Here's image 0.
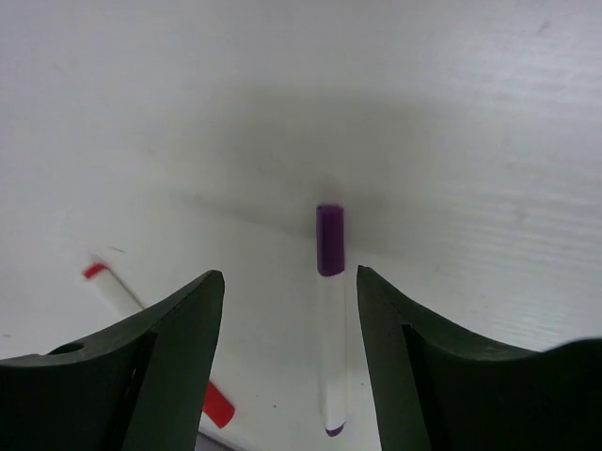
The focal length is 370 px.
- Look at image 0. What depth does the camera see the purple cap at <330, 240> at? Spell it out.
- seventeen centimetres
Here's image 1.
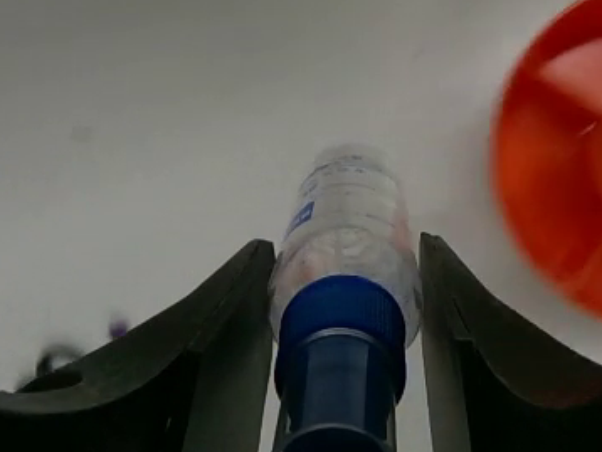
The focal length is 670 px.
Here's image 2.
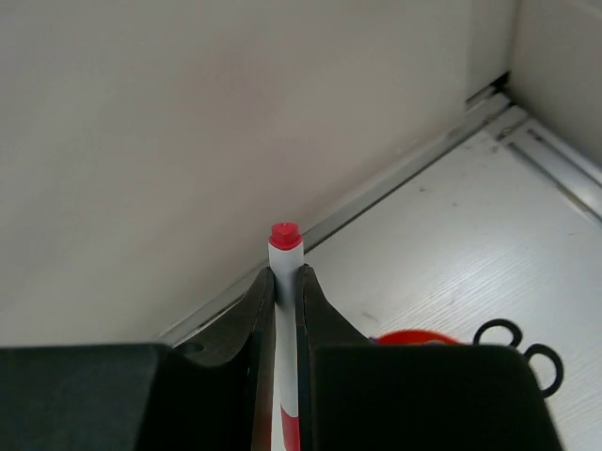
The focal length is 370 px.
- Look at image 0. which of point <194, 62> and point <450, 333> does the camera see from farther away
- point <194, 62>
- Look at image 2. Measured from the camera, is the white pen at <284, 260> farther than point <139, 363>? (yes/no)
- yes
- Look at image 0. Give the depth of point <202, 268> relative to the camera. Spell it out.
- twenty centimetres
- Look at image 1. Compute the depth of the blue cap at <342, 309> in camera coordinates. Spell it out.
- twelve centimetres
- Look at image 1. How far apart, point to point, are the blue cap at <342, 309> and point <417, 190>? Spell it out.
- twenty-seven centimetres
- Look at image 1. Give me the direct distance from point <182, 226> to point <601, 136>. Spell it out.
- twenty-seven centimetres
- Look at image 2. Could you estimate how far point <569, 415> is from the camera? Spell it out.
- thirty-five centimetres
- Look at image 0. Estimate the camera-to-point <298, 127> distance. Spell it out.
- sixteen centimetres
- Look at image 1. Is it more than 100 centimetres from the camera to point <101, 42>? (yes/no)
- no
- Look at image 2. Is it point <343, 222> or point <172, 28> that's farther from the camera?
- point <343, 222>
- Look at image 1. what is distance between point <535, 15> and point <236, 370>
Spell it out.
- thirty-two centimetres
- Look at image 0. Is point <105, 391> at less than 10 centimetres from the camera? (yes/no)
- yes
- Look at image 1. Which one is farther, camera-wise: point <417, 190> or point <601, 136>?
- point <417, 190>
